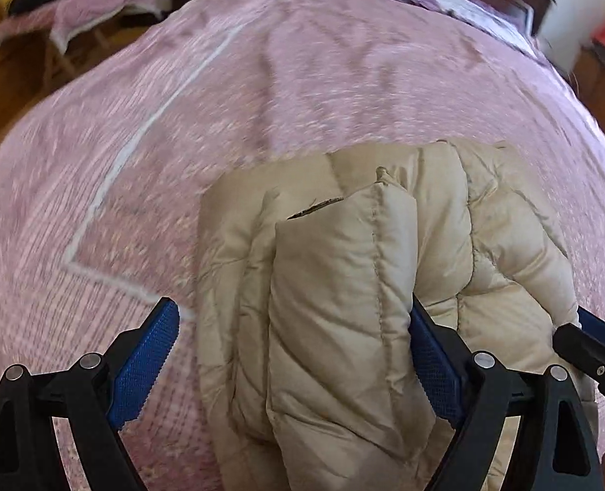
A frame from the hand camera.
Depth estimate for the beige quilted puffer jacket at <338, 301>, please. [cm]
10.0
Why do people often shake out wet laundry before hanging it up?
Shaking it out helps remove wrinkles and lets it dry more evenly.
checking depth order, the point at <91, 10> or the pink bedspread at <239, 79> nearer the camera?
pink bedspread
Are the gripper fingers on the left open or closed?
Open
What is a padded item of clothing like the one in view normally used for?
Keeping warm in cold weather
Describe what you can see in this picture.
A beige padded garment lies folded on a large pink cloth with a pale line pattern. Black gripper fingers with blue pads reach in from the bottom and right edges. Part of a wooden floor and some other items are visible in the background.
Which is closer to the camera if you compare the point at <176, 181> and the point at <206, 30>?
point at <176, 181>
